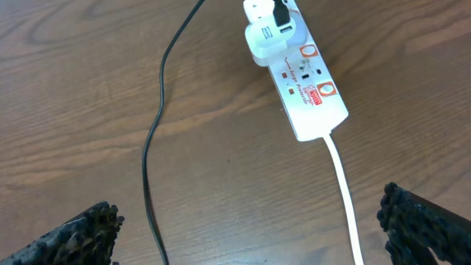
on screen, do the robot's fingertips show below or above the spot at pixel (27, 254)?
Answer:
Above.
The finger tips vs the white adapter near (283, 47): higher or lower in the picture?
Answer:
Lower.
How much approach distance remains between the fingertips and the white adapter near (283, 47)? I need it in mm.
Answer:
241 mm.
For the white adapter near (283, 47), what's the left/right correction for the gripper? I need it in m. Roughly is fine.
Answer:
Right by 0.05 m.
